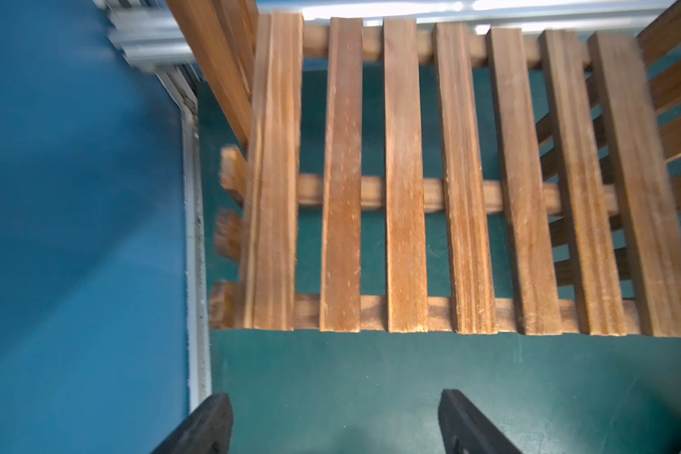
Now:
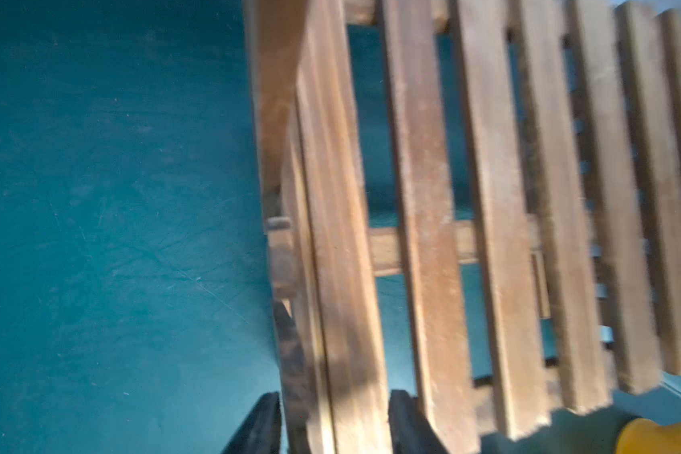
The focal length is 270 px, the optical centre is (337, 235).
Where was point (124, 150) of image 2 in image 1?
[379, 162]
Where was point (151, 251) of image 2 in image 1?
hidden
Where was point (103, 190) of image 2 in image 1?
hidden
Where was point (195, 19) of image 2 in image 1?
hidden
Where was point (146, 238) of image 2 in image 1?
hidden
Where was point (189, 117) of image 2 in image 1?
hidden
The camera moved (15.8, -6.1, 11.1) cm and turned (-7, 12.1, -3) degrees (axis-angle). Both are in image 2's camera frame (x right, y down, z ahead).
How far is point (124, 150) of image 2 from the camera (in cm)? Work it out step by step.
Match in image 1: (379, 162)
Lens distortion: small
Corrected for the turn = (379, 162) rotated by (7, -12.1, 3) degrees = (327, 127)
Disparity in x = 327 - 124 = 203 px
Pixels from centre = 327 - 337 = -10 px
Depth = (focal length * move right - pixels from centre * move ahead) / disparity = (270 * 15.8 - (-10) * 11.1) / 203 = (4266 - (-111)) / 203 = 4377 / 203 = 21.6 cm
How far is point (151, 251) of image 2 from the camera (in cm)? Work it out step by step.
Match in image 1: hidden, so can't triangulate
Estimated depth ≈ 21.6 cm
